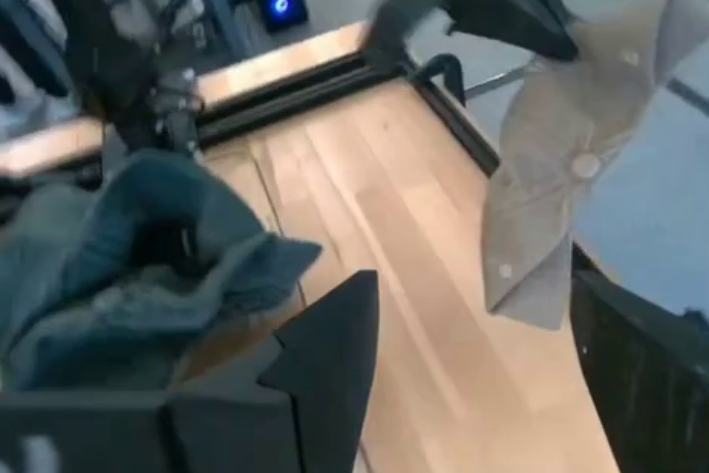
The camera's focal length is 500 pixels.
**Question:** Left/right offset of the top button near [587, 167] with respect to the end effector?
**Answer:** Maybe 8.5cm to the right.

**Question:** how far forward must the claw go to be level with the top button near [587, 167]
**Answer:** Around 19.5cm forward.

